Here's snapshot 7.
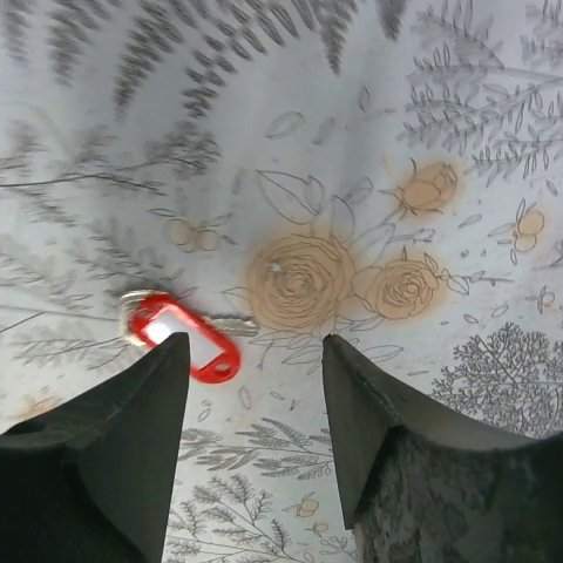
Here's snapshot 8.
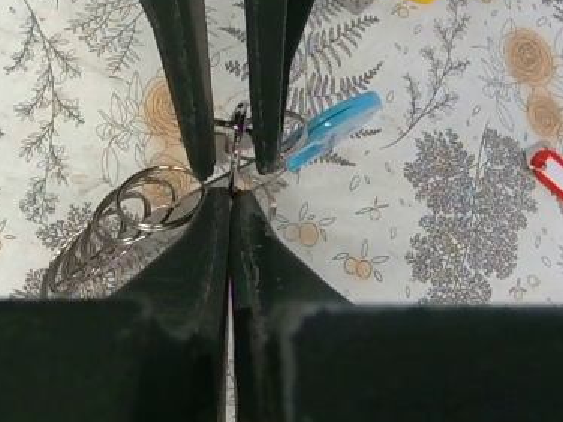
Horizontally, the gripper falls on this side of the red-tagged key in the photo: left
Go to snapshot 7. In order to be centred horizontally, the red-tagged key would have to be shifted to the right.
